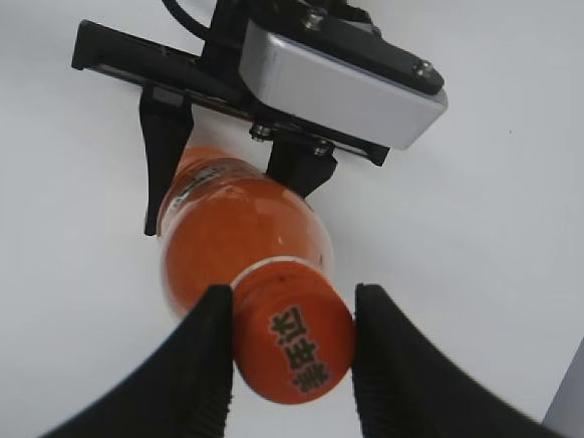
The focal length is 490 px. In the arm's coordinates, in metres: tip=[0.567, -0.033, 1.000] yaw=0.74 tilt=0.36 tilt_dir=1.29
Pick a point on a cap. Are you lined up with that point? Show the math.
Cap: pixel (293, 344)
Going straight down, the gripper lands at: (295, 325)
Error right in the picture ~ -0.003 m
Error up in the picture ~ -0.001 m
Picture right, in the arm's axes = (cos(yaw), sin(yaw)) = (cos(0.74), sin(0.74)) = (0.738, 0.674)
Picture up, in the arm's axes = (-sin(yaw), cos(yaw)) = (-0.674, 0.738)
Move = error right * picture right + error up * picture up = -0.003 * (0.738, 0.674) + (-0.001) * (-0.674, 0.738) = (-0.002, -0.003) m
Target = tip + move = (0.567, -0.033) + (-0.002, -0.003) = (0.565, -0.036) m
Length of the move = sqrt((-0.002)**2 + (-0.003)**2) = 0.004 m
Lined up (within 0.02 m)? 0.004 < 0.02, so yes
